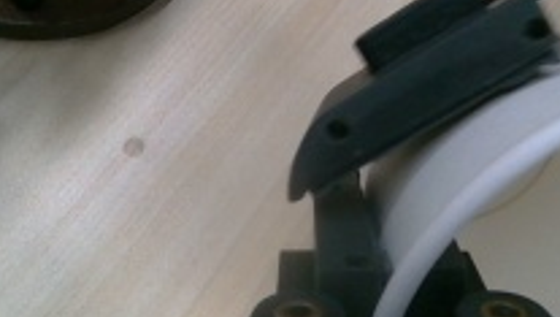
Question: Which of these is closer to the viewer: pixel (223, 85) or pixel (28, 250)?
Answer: pixel (28, 250)

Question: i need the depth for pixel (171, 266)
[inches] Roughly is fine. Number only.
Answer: 7

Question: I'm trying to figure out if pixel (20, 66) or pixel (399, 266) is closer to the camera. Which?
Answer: pixel (399, 266)

